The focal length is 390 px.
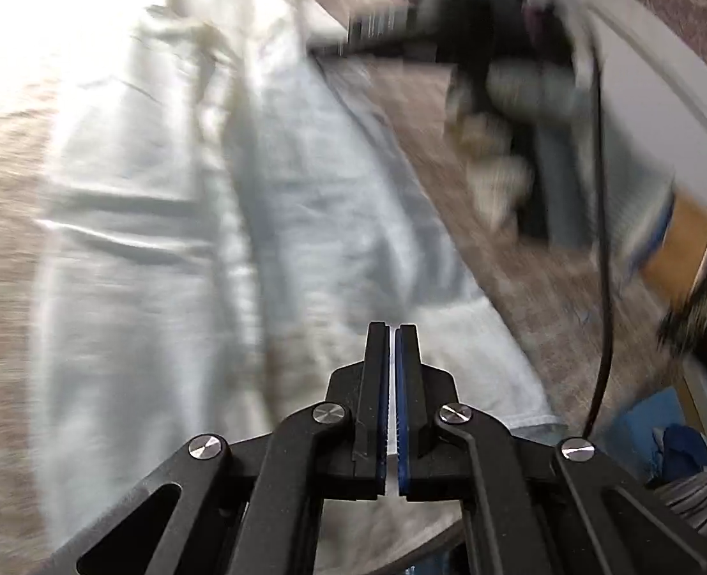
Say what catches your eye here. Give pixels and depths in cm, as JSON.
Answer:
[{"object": "shirt", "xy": [235, 216], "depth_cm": 20.6}]

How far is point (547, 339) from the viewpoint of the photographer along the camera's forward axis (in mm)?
249

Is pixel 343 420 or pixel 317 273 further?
pixel 317 273

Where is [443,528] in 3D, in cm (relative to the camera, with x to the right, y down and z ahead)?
(4.0, 11.8, 16.0)

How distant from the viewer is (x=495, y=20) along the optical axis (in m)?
0.151

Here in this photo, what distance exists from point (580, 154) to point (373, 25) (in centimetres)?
13.4

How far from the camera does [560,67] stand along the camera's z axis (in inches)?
5.94

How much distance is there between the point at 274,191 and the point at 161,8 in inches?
8.27

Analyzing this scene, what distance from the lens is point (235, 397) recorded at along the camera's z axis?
16.4 cm

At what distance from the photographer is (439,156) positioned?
29.7 cm

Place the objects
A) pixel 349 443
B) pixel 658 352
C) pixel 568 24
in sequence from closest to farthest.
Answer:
pixel 349 443
pixel 568 24
pixel 658 352

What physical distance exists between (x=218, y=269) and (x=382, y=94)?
222mm

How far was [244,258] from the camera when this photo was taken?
19.8 cm

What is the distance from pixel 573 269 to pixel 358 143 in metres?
0.213

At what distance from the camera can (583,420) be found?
228 millimetres

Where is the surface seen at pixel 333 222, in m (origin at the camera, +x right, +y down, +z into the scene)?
(-0.012, -0.038, 0.229)

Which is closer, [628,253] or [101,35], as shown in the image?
[628,253]

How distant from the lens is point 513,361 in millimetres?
219
